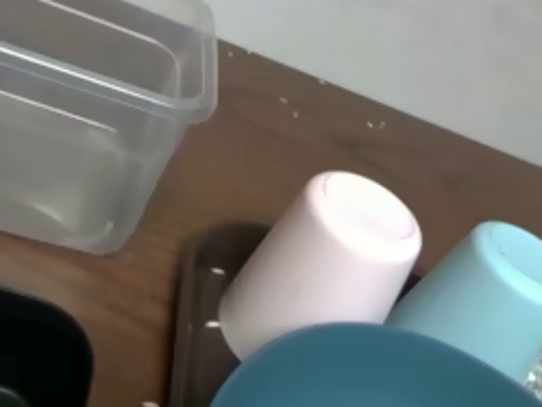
Operator: how far apart the spot at pixel (162, 1) and the spot at pixel (397, 327)
In cm, please. Spell it out.
Robot: Twenty-one centimetres.
Operator: Where along the depth axis is the spot at pixel (162, 1), counting from the camera? In cm, please. Spell it out.
Robot: Thirty-eight centimetres.
Operator: distance from camera to the spot at pixel (495, 375)? In cm, please. Spell it out.
Robot: Thirty-one centimetres.
Operator: Now determine: the spot at pixel (397, 327) or the spot at pixel (18, 51), which is farther from the camera?
Robot: The spot at pixel (397, 327).
Operator: At what distance from the camera does the spot at pixel (347, 83) appear? In cm, please. Spell it out.
Robot: Sixty-three centimetres.
Operator: Estimate how far the spot at pixel (347, 83) lies from the spot at pixel (323, 390) in the physical scene. In cm, please. Spell it out.
Robot: Thirty-eight centimetres.
Operator: How much distance separates the camera from the spot at pixel (482, 264)? In cm, please. Spell it out.
Robot: Thirty-two centimetres.
